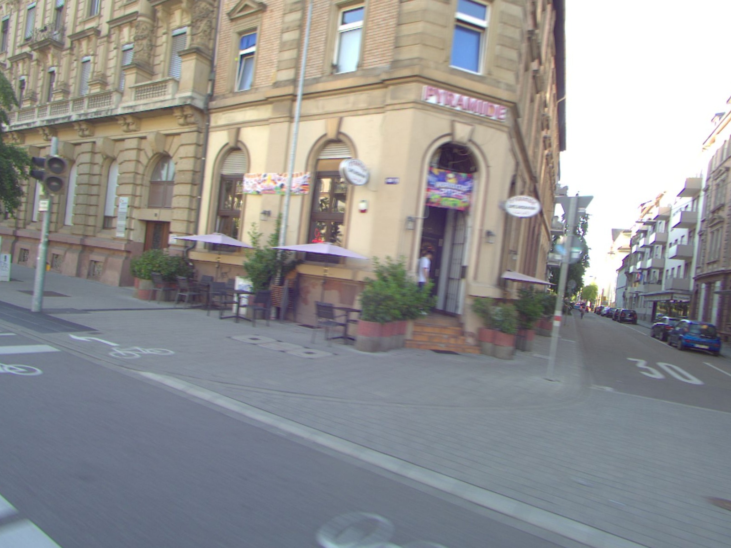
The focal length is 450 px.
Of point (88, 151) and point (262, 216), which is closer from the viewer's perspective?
point (262, 216)

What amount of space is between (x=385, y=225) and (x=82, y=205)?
15.1 metres

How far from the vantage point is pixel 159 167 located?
1726cm

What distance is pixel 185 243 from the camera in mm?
15434

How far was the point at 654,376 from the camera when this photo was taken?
11.7 m

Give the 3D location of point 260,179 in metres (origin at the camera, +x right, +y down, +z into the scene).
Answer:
(-3.13, -2.71, 13.70)

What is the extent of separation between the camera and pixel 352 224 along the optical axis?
11.8m

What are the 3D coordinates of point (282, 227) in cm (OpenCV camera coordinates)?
(-238, -129, 1305)

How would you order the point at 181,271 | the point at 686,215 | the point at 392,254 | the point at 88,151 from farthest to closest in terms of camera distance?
the point at 686,215
the point at 88,151
the point at 181,271
the point at 392,254

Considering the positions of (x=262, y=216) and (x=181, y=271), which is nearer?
(x=262, y=216)

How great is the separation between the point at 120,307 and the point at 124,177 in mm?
7523

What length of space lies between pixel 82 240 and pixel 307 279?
1224cm

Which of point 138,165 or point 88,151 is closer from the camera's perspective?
point 138,165

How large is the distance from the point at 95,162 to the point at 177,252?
7281 millimetres

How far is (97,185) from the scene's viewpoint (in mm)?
19177

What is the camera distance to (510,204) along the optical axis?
12.7 metres

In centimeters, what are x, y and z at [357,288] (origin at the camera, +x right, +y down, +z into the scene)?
(-19, 36, 1158)

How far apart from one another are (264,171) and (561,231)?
99.8 ft

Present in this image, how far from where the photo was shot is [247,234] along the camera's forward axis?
14.0 metres

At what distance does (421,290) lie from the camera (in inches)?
460

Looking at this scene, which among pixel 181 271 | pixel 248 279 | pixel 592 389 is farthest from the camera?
pixel 181 271

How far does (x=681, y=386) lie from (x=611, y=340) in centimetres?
1203

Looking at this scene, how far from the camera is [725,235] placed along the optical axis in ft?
95.0
